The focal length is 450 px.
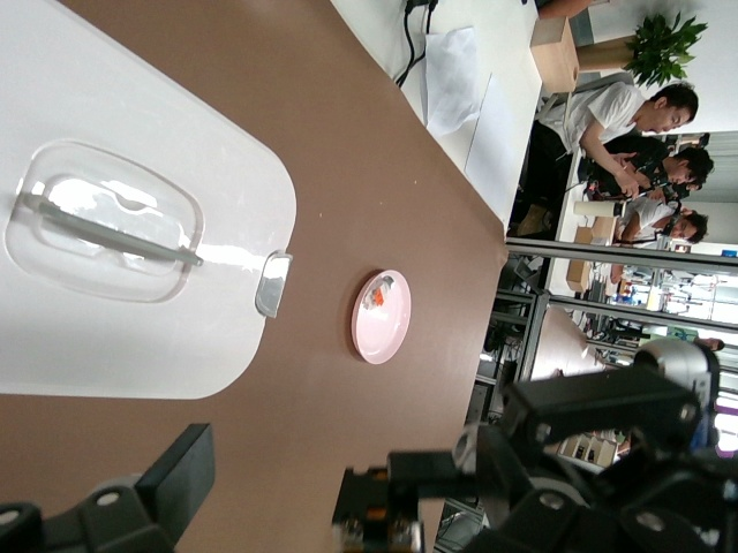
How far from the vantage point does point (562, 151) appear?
2.146m

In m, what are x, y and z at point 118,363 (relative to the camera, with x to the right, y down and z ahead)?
(-0.186, 0.060, 0.324)

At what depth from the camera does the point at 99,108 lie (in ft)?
0.958

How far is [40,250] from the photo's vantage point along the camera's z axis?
276mm

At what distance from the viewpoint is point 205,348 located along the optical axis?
0.384 m

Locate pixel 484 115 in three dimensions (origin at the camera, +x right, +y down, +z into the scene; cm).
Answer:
(29.2, -43.1, 115.9)

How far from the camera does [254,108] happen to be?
56.8cm

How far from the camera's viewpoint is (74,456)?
451 mm

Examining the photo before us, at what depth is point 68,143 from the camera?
281mm

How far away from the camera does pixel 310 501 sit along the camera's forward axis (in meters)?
0.782

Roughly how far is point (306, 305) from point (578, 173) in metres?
1.829

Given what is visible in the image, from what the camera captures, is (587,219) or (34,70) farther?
(587,219)

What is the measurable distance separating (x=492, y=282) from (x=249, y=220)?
1068 mm

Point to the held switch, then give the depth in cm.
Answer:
(376, 524), 22.9 cm

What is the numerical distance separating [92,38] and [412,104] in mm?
664

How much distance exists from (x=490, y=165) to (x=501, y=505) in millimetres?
1210

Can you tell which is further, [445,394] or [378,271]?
[445,394]

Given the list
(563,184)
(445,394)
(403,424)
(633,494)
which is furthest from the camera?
(563,184)
